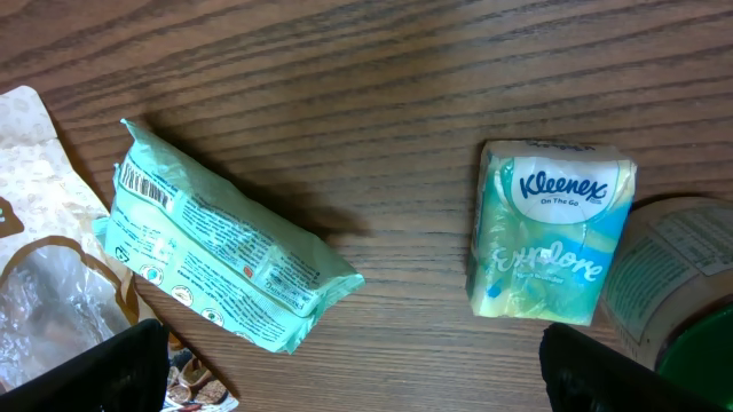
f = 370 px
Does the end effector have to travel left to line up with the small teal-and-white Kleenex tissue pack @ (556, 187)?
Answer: no
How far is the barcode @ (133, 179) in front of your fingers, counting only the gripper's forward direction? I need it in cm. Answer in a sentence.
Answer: Looking down the gripper's axis, the fingertips are behind the barcode @ (133, 179) by 8.0 cm.
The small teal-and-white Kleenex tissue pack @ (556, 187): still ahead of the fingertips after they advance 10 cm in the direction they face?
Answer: no
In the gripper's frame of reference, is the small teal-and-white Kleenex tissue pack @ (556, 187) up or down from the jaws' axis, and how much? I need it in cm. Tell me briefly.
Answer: Go 2.1 cm up.
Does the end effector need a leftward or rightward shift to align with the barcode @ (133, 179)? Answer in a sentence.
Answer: To grasp the barcode @ (133, 179), the jaws have to slide left.
